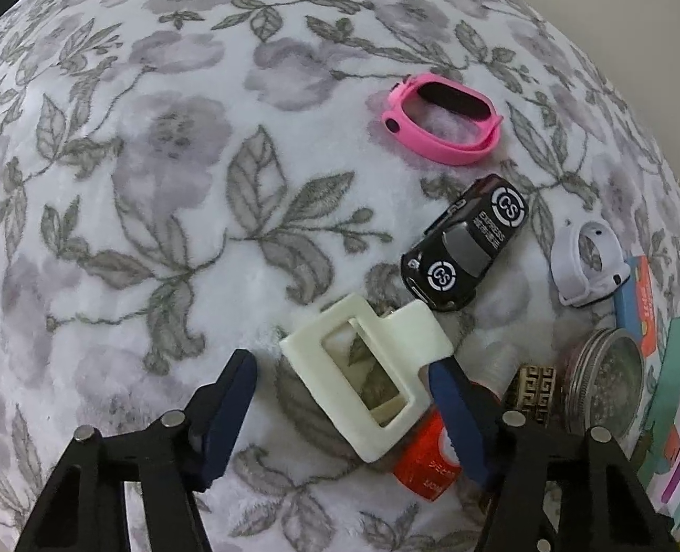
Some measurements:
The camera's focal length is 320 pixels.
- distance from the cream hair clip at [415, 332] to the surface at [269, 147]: 0.102 metres
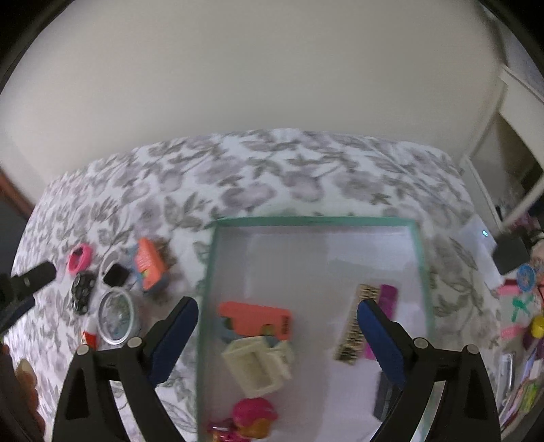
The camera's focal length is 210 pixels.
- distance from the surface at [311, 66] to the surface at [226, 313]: 0.373 metres
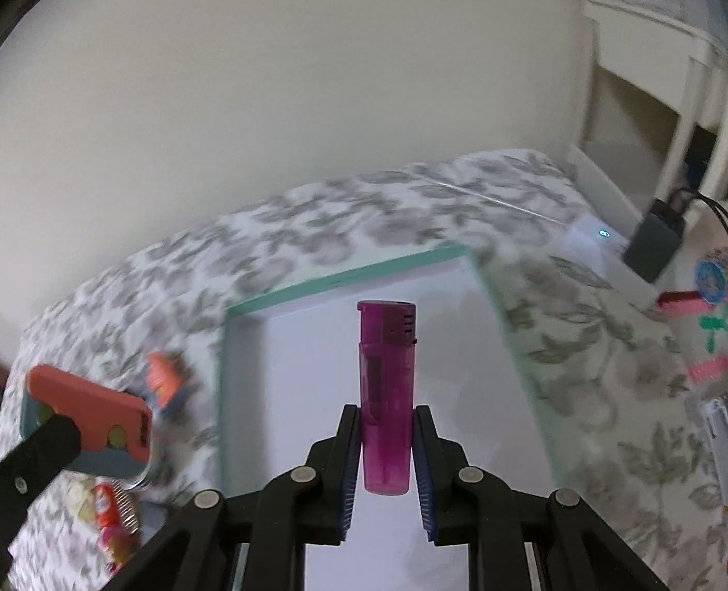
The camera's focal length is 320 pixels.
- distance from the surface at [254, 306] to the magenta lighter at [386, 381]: 0.211 metres
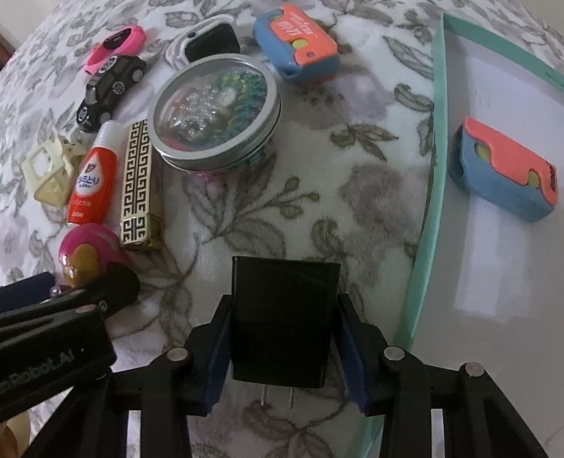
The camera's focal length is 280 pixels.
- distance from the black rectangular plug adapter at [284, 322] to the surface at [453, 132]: 0.139 metres
